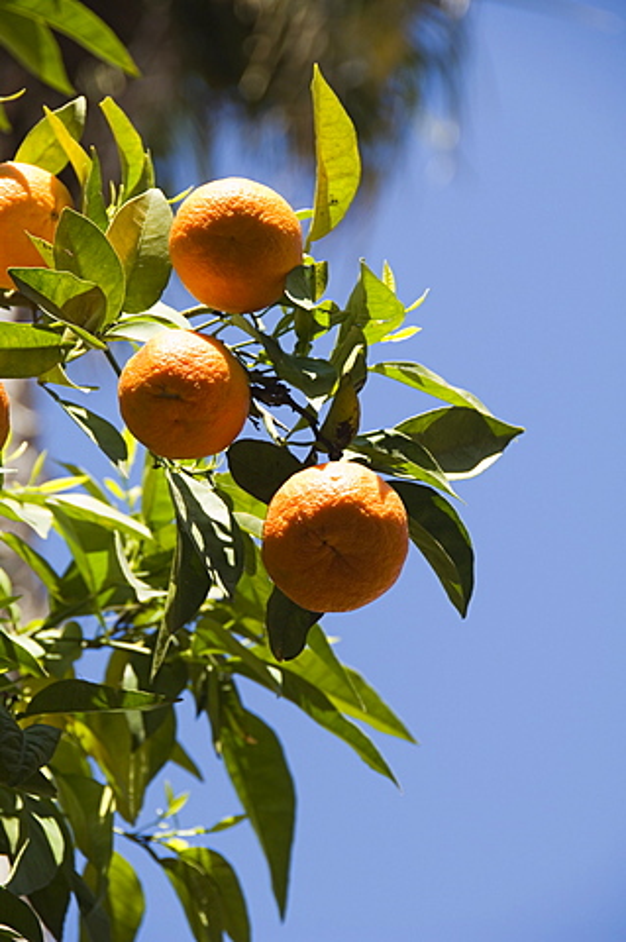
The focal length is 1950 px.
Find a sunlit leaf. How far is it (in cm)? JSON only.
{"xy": [332, 159], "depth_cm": 88.6}
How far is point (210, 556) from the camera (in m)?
0.854
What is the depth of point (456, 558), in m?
0.850
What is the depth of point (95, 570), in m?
1.170
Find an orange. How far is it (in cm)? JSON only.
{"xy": [334, 536], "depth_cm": 81.8}
